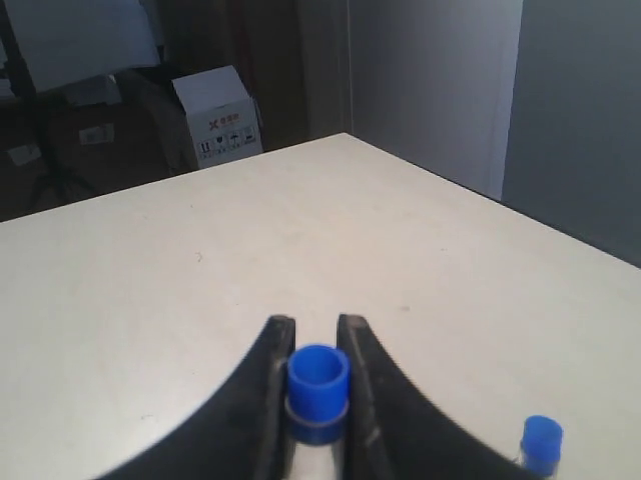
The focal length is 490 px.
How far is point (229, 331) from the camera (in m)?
0.386
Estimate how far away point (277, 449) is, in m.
0.077
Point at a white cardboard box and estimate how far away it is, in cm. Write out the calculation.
Position in the image: (215, 110)
Edges: (187, 125), (254, 105)
Span in pixels = sqrt((254 - 187)**2 + (125 - 105)**2) = 70 px
Physical span ~ 21.2 cm
Distance = focal length * physical span / span in pixels = 490 * 21.2 / 70 = 148.4 cm
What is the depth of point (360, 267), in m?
0.450
